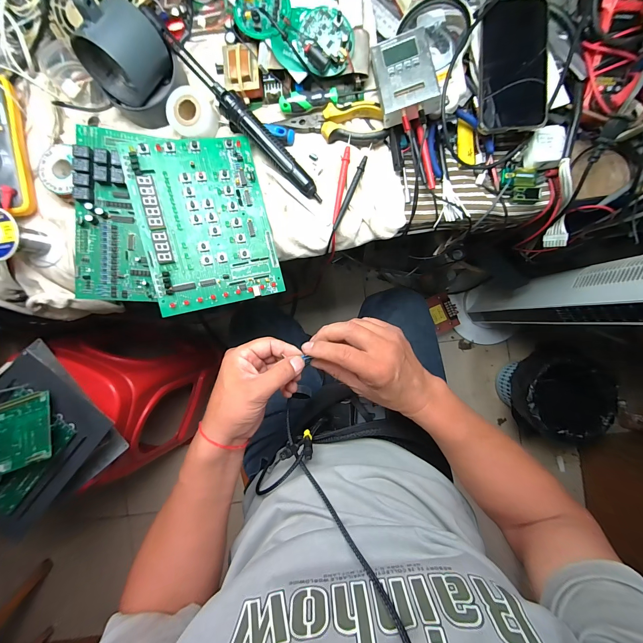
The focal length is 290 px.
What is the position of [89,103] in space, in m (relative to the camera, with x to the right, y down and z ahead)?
(-0.333, -0.313, 0.420)

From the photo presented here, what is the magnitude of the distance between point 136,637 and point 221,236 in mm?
408

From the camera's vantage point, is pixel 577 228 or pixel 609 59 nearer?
pixel 609 59

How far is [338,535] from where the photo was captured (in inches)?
11.04

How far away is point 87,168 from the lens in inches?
14.72

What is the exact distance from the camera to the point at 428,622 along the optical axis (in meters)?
0.20

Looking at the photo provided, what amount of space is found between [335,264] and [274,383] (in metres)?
0.82

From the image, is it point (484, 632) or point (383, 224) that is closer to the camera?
point (484, 632)

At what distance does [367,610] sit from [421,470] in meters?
0.20

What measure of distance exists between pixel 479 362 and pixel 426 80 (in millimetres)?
959

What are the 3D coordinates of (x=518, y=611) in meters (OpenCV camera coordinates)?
(0.144, 0.212, 0.214)

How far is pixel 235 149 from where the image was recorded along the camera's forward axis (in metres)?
0.39

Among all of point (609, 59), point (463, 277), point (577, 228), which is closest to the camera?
point (609, 59)

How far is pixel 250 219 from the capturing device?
400mm

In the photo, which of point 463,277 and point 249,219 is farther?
point 463,277

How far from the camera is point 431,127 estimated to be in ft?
1.31

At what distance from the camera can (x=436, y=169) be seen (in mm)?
404

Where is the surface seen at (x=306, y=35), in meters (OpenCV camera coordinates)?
(-0.019, -0.356, 0.363)

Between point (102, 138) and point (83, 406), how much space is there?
0.47 m

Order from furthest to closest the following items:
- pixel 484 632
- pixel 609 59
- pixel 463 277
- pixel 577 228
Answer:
pixel 463 277
pixel 577 228
pixel 609 59
pixel 484 632

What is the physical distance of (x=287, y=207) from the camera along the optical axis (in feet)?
1.36

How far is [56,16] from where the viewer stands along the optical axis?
0.38 meters

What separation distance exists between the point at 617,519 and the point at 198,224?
1382 mm
